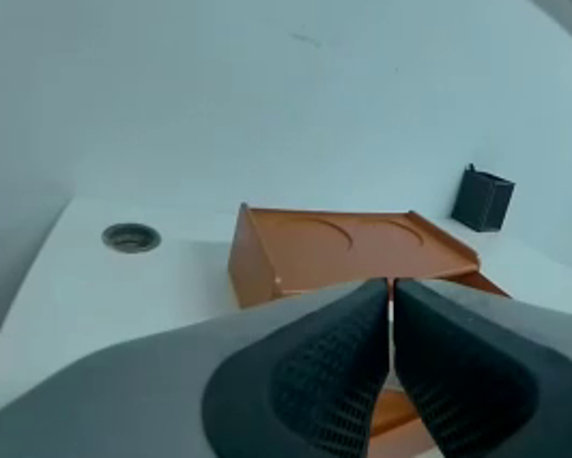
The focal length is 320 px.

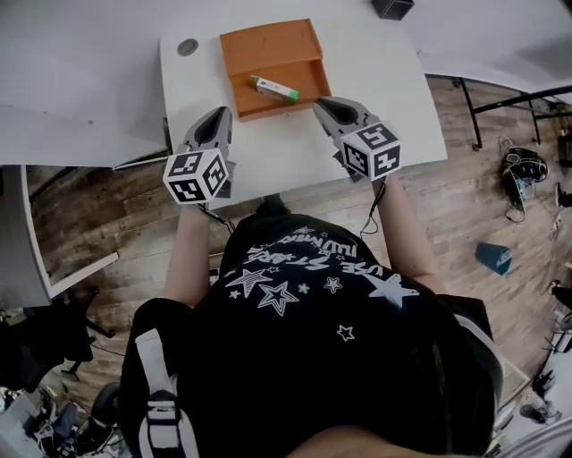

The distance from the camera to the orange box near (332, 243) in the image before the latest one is 35.7 cm.
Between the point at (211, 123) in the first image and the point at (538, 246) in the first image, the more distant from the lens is the point at (538, 246) in the first image.
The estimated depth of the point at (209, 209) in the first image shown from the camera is 53.1 cm.
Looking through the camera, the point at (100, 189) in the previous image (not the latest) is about 47.0 cm away.
